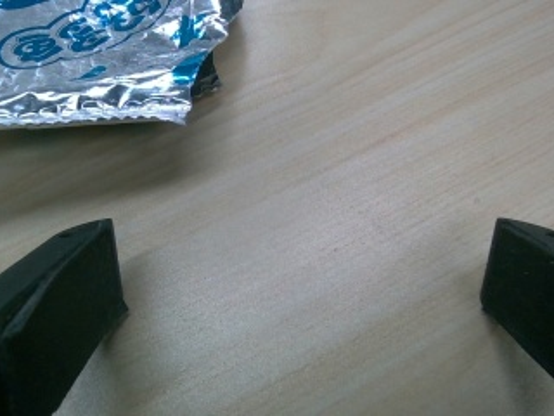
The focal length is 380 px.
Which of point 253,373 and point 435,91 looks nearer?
point 253,373

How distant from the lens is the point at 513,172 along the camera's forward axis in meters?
0.119

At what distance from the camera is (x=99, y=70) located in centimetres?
12.2

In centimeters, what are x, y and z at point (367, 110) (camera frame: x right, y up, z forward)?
(3.1, 3.3, 12.8)

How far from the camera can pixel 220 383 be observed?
88 millimetres

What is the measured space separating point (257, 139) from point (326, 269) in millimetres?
48

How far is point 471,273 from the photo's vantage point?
0.103 metres

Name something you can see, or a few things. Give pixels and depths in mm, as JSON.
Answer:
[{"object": "foil packet", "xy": [70, 59], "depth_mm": 124}]

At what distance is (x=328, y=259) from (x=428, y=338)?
0.032 m

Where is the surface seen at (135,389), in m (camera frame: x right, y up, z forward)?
(-0.033, -0.043, 0.087)

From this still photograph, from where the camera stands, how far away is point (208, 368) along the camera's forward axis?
3.53 inches

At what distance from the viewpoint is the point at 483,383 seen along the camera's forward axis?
90 millimetres

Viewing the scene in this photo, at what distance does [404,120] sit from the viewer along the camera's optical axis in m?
0.127

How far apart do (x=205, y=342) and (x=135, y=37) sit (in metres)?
0.104

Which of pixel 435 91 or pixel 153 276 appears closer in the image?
pixel 153 276

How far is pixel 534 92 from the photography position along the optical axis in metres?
0.134

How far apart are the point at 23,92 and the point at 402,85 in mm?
124

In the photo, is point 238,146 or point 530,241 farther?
point 238,146
